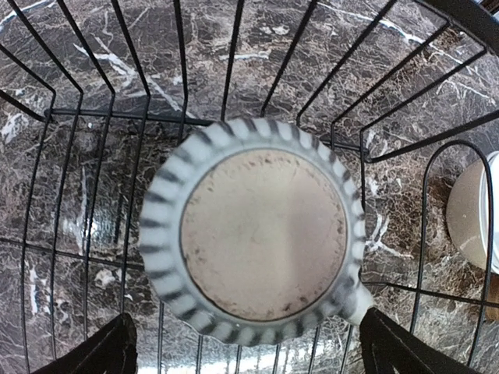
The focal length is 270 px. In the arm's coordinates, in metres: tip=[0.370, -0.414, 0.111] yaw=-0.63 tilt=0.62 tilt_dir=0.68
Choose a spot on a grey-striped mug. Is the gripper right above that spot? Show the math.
Grey-striped mug: at (260, 238)
Going straight down, the gripper lands at: (249, 329)
Gap right in the image: about 0.001 m
Gap up in the image: about 0.036 m
Image right, in the arm's axes = (cos(yaw), sin(yaw)) = (cos(-0.63), sin(-0.63)) = (0.808, -0.589)
Image up, in the arm's axes = (-sin(yaw), cos(yaw)) = (0.589, 0.808)
Move = gap right * image right + gap up * image up = 0.001 * (0.808, -0.589) + 0.036 * (0.589, 0.808) = (0.022, 0.028) m
Target = tip + move = (0.370, -0.414) + (0.022, 0.028) = (0.392, -0.386) m
Length of the move = sqrt(0.022^2 + 0.028^2) = 0.036 m
Lined up (within 0.02 m)? 0.036 >= 0.02, so no
